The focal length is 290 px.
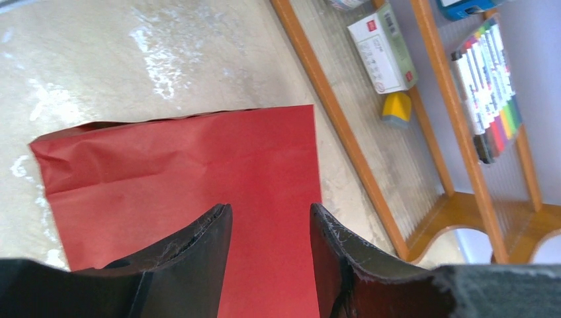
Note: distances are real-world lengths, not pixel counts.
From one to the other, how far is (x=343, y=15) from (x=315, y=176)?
247mm

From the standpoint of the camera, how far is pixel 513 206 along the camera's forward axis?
43.1 cm

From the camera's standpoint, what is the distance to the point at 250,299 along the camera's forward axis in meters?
0.289

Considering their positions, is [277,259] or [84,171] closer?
[84,171]

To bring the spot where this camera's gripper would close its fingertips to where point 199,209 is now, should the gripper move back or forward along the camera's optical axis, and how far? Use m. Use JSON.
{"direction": "forward", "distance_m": 0.104}

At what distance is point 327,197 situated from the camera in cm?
42.2

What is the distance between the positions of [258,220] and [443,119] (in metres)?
0.392

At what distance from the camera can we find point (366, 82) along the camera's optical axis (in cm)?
44.3

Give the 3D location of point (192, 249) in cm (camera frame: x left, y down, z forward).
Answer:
(2.7, 2.6, 8.5)

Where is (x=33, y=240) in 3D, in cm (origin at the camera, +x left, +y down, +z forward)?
(22.3, 6.9, 25.1)

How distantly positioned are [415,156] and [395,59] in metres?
0.207

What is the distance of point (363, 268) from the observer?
6.8cm

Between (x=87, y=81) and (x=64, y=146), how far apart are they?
0.103 meters

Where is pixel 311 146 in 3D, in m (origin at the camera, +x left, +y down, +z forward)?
(-0.028, -0.017, 0.302)

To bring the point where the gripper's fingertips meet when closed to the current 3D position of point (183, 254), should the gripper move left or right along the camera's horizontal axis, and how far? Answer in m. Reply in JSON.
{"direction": "left", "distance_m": 0.021}

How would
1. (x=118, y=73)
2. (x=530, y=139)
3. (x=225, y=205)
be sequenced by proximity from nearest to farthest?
(x=225, y=205)
(x=118, y=73)
(x=530, y=139)

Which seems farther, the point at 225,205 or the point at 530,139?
the point at 530,139

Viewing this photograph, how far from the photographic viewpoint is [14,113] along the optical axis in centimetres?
24.1

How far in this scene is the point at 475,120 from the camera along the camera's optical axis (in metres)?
0.317

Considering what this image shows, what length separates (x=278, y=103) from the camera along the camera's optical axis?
14.69 inches

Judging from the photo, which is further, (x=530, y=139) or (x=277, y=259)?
(x=530, y=139)

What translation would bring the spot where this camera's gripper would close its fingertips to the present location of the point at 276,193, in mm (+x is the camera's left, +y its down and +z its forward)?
(0, 8, 142)

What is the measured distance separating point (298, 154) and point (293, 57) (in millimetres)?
157

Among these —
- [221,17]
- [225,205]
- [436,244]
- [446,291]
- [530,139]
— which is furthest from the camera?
[436,244]

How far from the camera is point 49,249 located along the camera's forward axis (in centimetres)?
25.7

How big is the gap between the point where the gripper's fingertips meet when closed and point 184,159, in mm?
118

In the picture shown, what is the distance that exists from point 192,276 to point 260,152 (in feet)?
0.650
